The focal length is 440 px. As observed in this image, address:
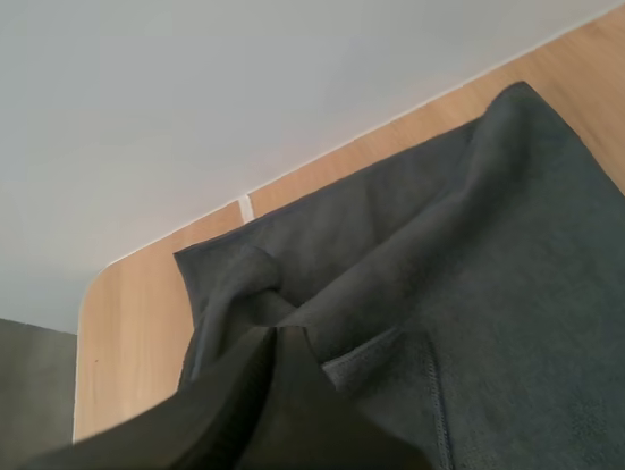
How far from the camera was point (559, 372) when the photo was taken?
10.51 inches

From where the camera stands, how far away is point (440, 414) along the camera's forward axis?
0.285m

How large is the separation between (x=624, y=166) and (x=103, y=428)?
48.1 cm

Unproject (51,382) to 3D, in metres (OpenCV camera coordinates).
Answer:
(-0.859, 0.485, 1.465)

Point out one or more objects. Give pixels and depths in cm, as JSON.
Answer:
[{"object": "towel", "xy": [499, 305], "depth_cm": 30.0}]

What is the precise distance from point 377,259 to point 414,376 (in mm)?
88

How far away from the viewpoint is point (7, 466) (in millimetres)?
1396

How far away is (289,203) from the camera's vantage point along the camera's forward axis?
0.419 metres

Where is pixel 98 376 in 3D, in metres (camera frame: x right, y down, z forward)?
(-0.210, 0.139, 0.436)

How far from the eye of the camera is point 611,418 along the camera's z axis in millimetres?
246

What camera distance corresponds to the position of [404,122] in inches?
15.94

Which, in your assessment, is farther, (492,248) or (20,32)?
(492,248)

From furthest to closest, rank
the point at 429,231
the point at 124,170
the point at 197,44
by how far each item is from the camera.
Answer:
the point at 124,170
the point at 429,231
the point at 197,44

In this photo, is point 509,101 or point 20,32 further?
point 509,101

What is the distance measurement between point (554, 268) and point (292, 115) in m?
0.231

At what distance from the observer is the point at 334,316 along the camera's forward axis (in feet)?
1.067

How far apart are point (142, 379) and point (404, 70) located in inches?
14.06

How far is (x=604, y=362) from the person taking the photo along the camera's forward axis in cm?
26.0
